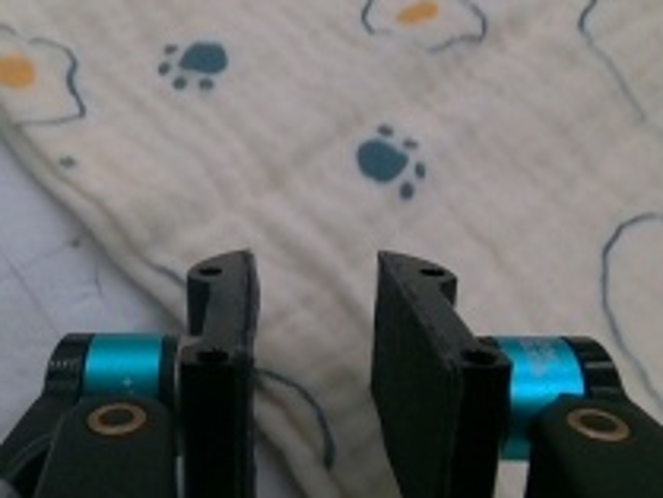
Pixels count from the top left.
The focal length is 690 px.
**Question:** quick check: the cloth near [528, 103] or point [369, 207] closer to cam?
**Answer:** Point [369, 207]

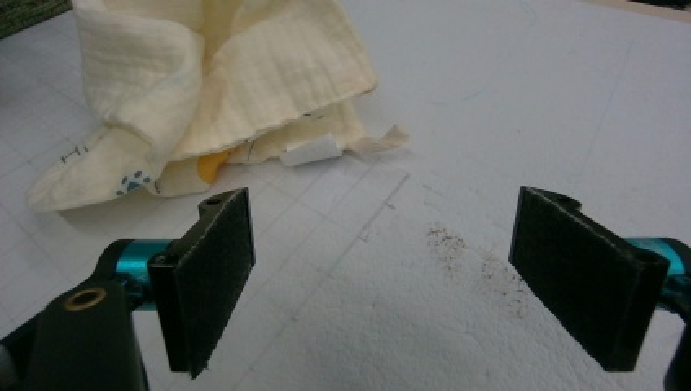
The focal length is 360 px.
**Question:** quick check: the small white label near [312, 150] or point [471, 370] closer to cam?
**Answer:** Point [471, 370]

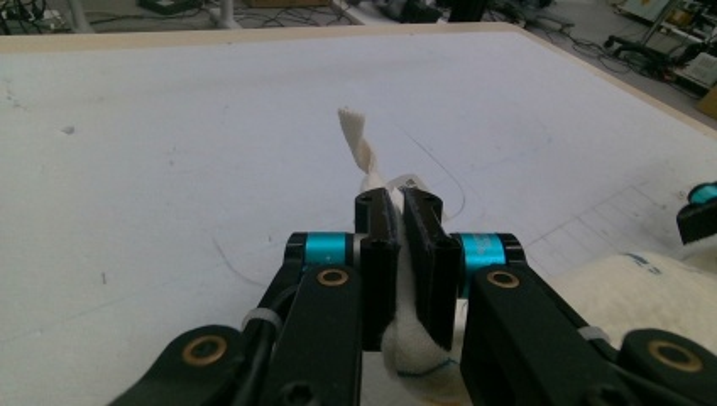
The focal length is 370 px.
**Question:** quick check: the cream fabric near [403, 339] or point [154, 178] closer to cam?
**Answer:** The cream fabric near [403, 339]

